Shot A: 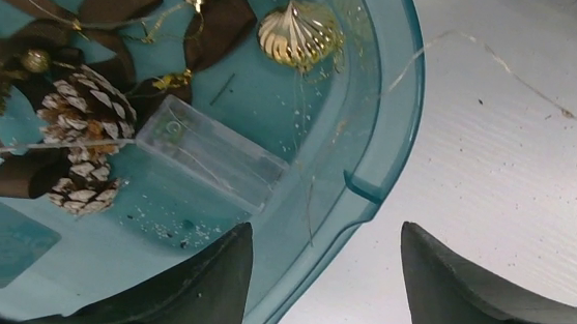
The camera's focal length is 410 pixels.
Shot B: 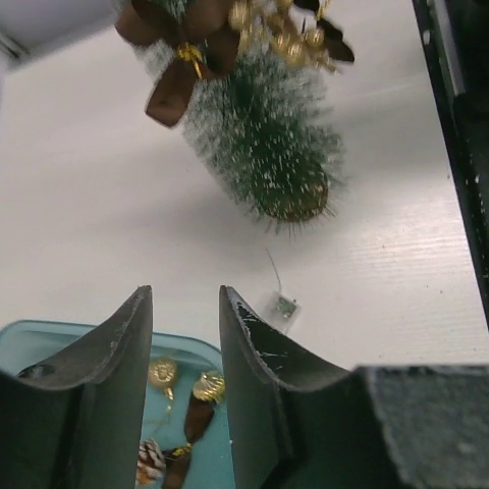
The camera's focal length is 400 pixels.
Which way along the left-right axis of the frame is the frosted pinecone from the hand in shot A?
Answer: Left
